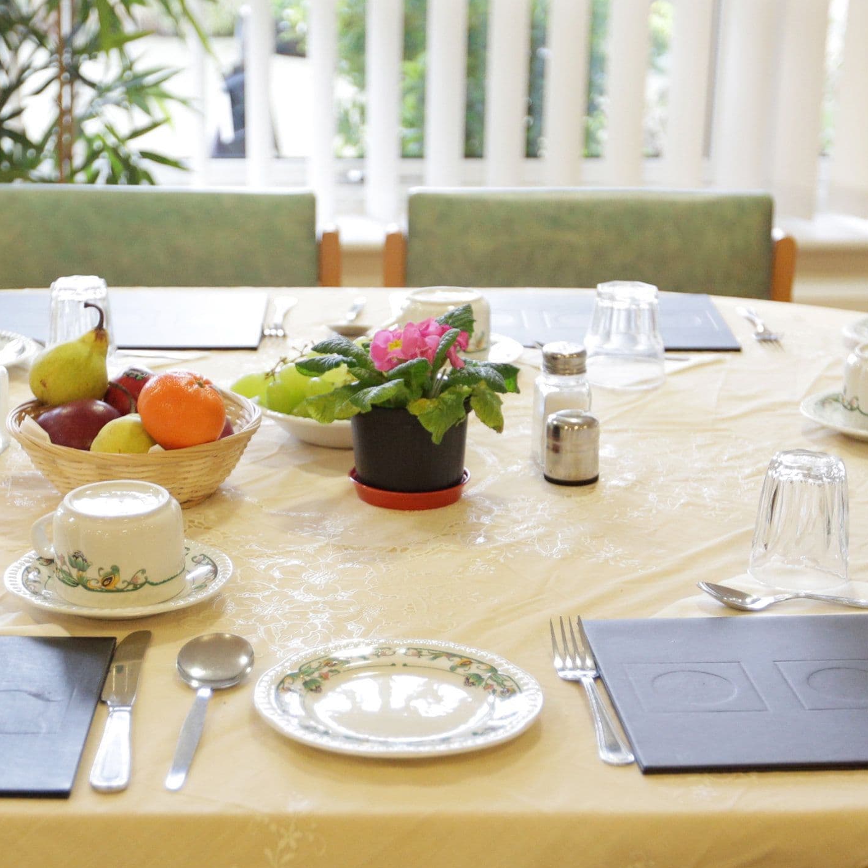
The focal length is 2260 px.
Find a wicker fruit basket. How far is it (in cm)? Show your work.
Pixel: (150, 469)
Endpoints: (30, 459), (241, 456)
Apparent size = sqrt((241 - 30)**2 + (459 - 456)**2) = 211 px
Physical size ~ 15.0 cm
Depth = focal length * physical size / apparent size = 2260 * 15.0 / 211 = 160.7 cm
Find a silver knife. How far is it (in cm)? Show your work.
Pixel: (119, 714)
Endpoints: (106, 792), (133, 632)
Apparent size = sqrt((133 - 106)**2 + (792 - 632)**2) = 162 px
Physical size ~ 9.3 cm
Depth = focal length * physical size / apparent size = 2260 * 9.3 / 162 = 129.7 cm
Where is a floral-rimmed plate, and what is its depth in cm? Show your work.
Pixel: (398, 697)
Endpoints: (254, 694), (541, 700)
Apparent size = sqrt((541 - 254)**2 + (700 - 694)**2) = 287 px
Physical size ~ 16.8 cm
Depth = focal length * physical size / apparent size = 2260 * 16.8 / 287 = 132.3 cm
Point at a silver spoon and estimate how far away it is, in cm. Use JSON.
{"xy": [780, 598], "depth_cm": 144.9}
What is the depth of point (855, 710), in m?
1.306
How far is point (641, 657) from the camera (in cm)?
137.1
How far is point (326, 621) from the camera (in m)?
1.434
